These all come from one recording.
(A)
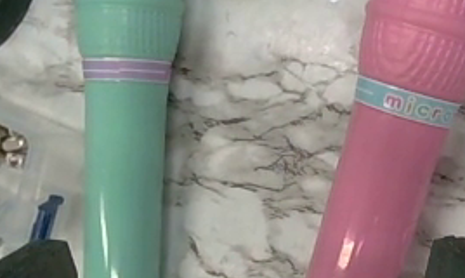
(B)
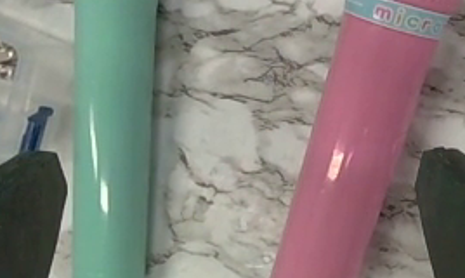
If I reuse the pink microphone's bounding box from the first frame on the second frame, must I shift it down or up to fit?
up
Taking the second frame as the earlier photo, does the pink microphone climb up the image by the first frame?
no
